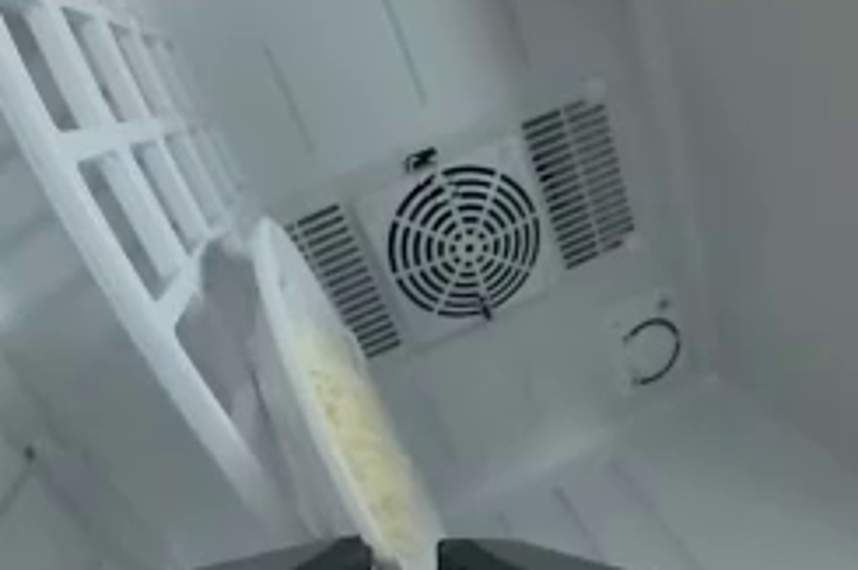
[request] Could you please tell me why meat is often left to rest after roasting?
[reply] Resting lets the juices settle back through the meat, so less is lost when it is carved.
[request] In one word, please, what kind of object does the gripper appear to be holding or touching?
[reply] Container
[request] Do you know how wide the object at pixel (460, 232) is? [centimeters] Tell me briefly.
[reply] Probably around 8.2 cm.
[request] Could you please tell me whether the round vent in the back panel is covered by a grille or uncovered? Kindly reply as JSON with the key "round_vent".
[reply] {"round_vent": "covered"}
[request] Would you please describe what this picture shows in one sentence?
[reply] A tilted view inside a pale, fridge-like compartment shows a round slotted vent between two rectangular ones, a white rack on the left, and a pale container with yellowish contents near the dark gripper tips.
